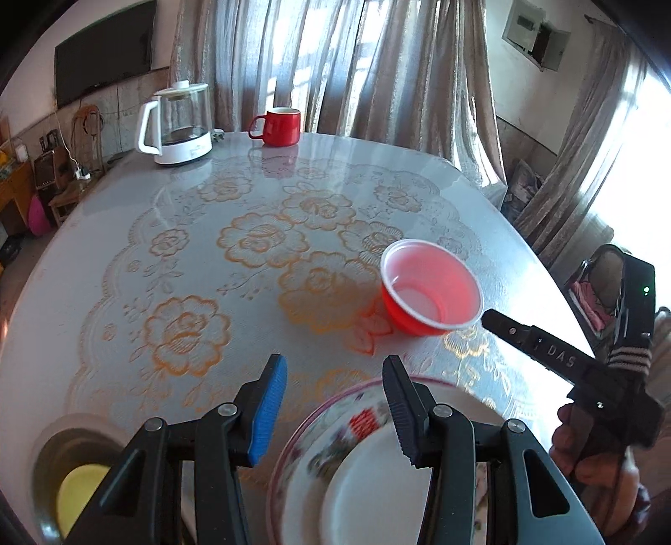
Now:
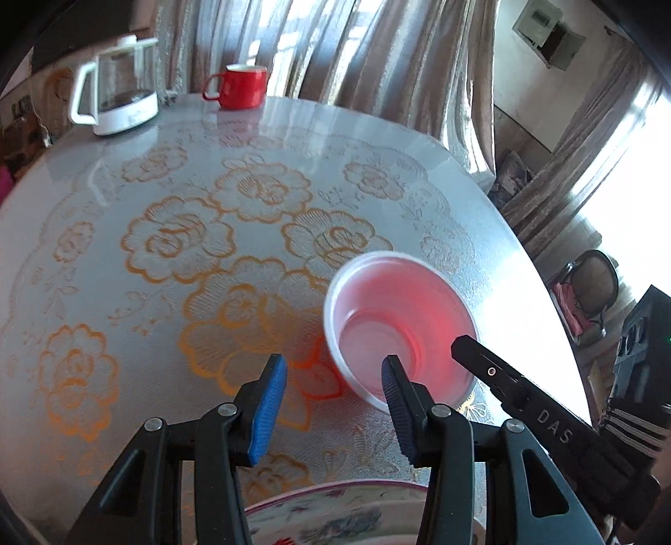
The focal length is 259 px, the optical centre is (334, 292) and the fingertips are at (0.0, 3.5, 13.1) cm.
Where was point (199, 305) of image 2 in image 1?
[289, 280]
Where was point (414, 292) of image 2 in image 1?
[436, 268]
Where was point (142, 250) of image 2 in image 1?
[237, 248]
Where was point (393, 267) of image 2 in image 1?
[419, 249]
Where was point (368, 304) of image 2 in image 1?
[404, 276]
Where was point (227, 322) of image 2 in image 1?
[311, 290]
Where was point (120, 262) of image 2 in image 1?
[220, 255]
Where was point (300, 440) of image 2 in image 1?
[368, 361]
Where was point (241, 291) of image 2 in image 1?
[318, 272]
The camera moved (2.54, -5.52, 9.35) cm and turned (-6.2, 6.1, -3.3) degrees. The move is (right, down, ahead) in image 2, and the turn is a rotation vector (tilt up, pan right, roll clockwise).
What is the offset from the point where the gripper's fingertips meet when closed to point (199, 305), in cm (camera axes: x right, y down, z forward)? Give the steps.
Match in image 1: (289, 280)
Lens distortion: too large to triangulate
Estimated depth ≈ 17.3 cm
Right of the camera ≈ -10.0 cm
Down from the camera ≈ 1.0 cm
From the fingertips = (right, down, depth) - fingertips = (-10.0, 1.0, 17.3) - (0.0, 3.5, 13.1) = (-10.0, -2.5, 4.2) cm
Would the fingertips close on that exact spot? no
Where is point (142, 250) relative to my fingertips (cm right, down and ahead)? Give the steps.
Match in image 1: (237, 248)
Lens distortion: too large to triangulate
Estimated depth ≈ 17.8 cm
Right of the camera ≈ -16.8 cm
Down from the camera ≈ -3.6 cm
From the fingertips = (right, down, depth) - fingertips = (-16.8, -3.6, 17.8) - (0.0, 3.5, 13.1) = (-16.8, -7.1, 4.7) cm
Would the fingertips close on that exact spot? no
